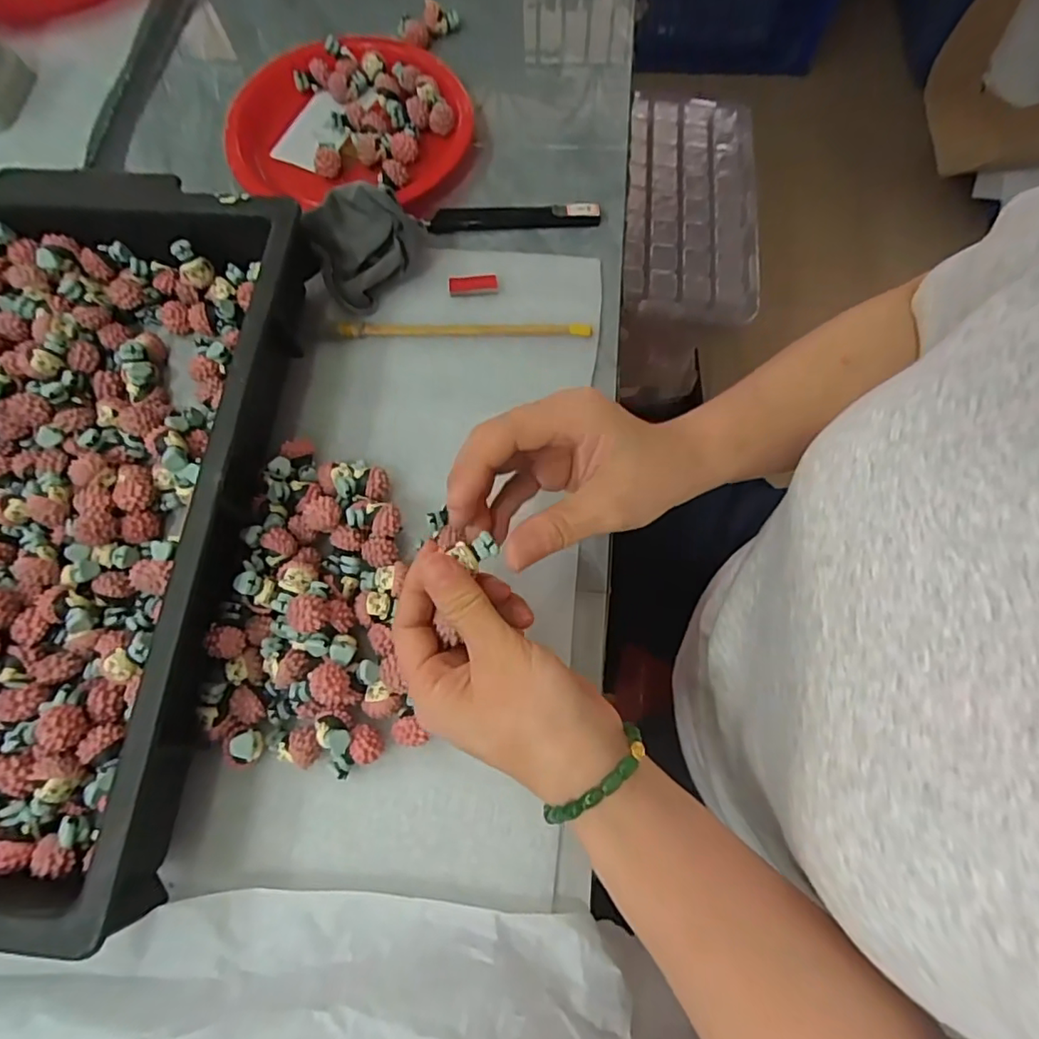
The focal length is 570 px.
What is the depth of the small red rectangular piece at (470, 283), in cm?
39.0
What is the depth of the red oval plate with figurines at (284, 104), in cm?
43.6
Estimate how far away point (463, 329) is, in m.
0.377
